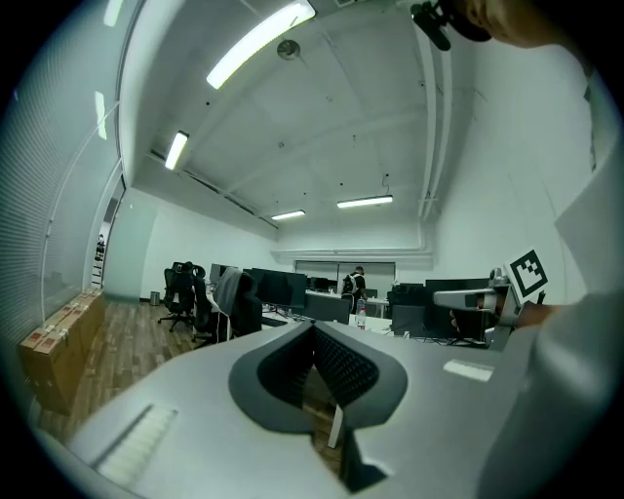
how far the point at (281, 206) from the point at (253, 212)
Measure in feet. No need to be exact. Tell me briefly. About 4 ft, straight-line.
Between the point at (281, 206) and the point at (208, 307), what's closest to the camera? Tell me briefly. Going with the point at (208, 307).
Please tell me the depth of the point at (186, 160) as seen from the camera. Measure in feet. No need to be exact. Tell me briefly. 9 ft from the camera.
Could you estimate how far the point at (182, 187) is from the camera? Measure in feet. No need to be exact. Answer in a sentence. The point at (182, 187) sits about 10 ft away.
